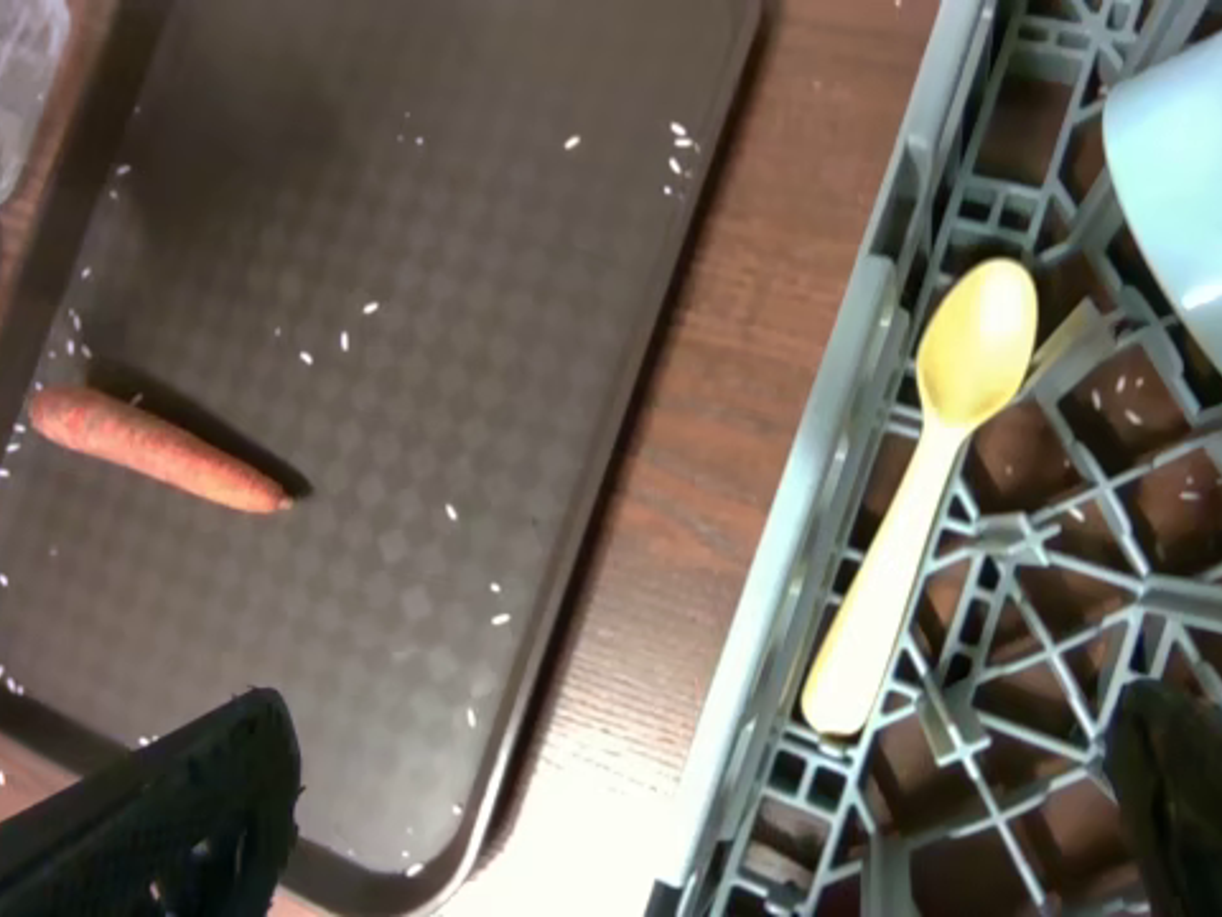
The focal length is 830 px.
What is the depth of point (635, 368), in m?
0.309
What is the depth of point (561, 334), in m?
0.322
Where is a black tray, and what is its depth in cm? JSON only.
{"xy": [324, 164], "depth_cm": 35.6}
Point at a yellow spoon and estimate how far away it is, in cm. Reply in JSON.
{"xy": [981, 332], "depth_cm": 25.6}
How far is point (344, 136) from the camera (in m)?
0.355
